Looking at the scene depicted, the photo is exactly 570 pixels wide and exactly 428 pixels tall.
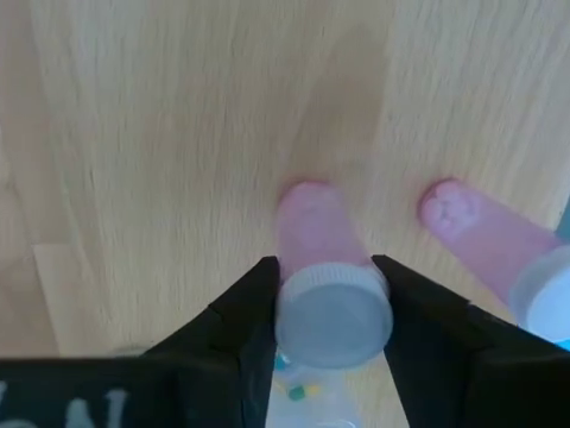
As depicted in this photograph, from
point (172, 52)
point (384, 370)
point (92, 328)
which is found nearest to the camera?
point (172, 52)

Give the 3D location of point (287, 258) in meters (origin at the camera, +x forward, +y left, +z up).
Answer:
(0.096, -0.001, -0.011)

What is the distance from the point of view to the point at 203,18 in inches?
4.32

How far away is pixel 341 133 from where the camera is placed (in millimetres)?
130

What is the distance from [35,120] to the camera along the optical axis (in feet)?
0.510

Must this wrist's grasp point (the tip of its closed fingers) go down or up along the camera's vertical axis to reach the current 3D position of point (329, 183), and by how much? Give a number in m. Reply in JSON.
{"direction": "up", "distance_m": 0.029}

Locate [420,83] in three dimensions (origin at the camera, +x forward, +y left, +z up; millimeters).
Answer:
(127, -45, 43)

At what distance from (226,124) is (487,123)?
92 millimetres

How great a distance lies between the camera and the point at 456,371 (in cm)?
6.3

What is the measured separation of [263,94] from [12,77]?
0.103m

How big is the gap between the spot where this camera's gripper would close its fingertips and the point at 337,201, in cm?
3.3

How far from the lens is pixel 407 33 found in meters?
0.120

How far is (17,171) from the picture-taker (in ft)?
0.535

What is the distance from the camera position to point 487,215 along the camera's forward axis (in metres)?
0.120

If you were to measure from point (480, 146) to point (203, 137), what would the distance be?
9.9 cm

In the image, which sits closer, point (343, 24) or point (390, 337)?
point (390, 337)

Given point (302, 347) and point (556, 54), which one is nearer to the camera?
point (302, 347)

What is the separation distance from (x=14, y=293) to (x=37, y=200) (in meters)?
0.053

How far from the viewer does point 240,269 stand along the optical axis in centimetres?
14.7

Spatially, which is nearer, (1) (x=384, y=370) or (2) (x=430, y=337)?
(2) (x=430, y=337)

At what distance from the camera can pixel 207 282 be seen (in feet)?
0.484

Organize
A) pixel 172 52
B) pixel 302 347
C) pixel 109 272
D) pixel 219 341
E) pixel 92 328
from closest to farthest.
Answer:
1. pixel 219 341
2. pixel 302 347
3. pixel 172 52
4. pixel 109 272
5. pixel 92 328

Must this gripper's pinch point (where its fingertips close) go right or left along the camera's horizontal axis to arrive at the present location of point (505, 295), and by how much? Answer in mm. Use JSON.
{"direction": "right", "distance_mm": 45}

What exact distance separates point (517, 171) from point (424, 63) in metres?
0.059

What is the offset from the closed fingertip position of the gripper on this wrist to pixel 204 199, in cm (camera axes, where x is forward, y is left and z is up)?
(2.4, 3.9, 2.3)

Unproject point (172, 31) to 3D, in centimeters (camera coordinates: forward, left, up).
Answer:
(11.0, 3.2, 5.2)
